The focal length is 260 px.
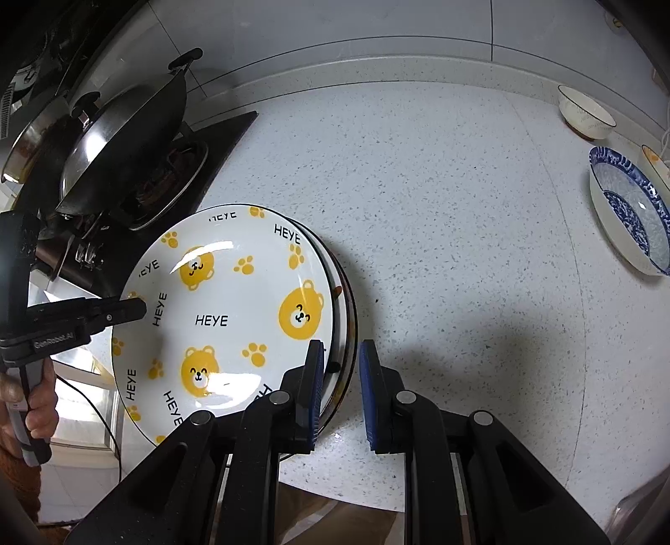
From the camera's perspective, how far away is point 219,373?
165mm

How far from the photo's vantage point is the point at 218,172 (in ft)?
1.003

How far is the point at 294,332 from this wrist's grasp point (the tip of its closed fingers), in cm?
3.9

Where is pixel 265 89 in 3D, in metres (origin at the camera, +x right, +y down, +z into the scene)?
(-0.129, -0.356, 0.370)

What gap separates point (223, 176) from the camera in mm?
295

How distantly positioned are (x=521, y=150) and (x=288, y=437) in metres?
0.320

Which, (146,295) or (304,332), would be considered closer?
(304,332)

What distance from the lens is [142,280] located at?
0.188 metres

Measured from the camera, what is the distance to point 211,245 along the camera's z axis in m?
0.199

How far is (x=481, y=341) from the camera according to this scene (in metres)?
0.139

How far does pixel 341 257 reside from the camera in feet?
0.630

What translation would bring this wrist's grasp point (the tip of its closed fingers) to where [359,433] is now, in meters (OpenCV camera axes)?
(0.014, 0.054, 0.003)

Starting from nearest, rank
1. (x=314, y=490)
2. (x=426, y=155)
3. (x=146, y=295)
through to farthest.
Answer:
(x=314, y=490) < (x=146, y=295) < (x=426, y=155)

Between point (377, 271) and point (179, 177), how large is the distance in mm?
339

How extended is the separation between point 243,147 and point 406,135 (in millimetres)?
225

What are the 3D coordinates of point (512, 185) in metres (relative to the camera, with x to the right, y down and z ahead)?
(0.164, -0.087, 0.183)

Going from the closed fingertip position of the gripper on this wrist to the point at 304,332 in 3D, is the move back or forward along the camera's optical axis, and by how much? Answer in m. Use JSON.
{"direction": "forward", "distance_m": 0.025}

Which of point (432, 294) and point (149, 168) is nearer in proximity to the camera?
point (432, 294)

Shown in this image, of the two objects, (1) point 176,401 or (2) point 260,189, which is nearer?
(1) point 176,401

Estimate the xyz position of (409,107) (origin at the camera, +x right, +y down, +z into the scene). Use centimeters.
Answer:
(9.9, -22.6, 27.2)

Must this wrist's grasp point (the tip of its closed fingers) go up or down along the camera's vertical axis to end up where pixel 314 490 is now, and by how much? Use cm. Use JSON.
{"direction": "down", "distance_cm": 9.4}

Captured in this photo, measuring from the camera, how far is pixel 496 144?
21.0 cm

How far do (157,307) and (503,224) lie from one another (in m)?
0.302

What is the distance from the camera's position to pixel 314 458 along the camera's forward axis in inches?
5.12

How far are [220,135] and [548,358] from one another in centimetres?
51.8

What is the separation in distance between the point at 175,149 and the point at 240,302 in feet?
1.112

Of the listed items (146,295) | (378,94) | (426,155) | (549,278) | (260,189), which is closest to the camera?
(549,278)
